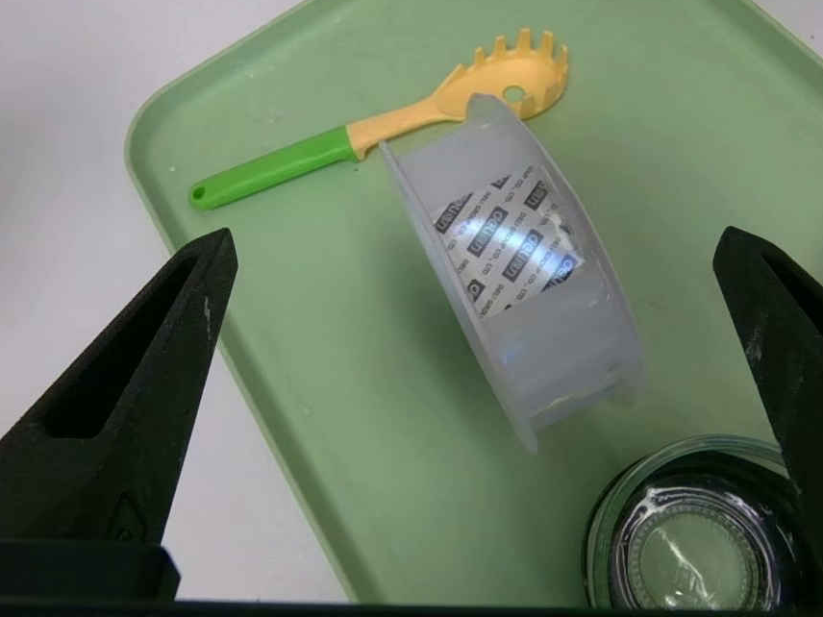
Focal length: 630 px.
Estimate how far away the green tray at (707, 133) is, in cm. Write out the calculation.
Actual size ≈ 27.4 cm
Opposite edges: (267, 436), (762, 12)
Apparent size = √((762 - 267)² + (436 - 12)²) = 652 px
Depth = focal length × actual size / apparent size = 630 × 27.4 / 652 = 26.5 cm
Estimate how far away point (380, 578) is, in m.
0.221
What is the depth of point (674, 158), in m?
0.260
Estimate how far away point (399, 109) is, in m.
0.272
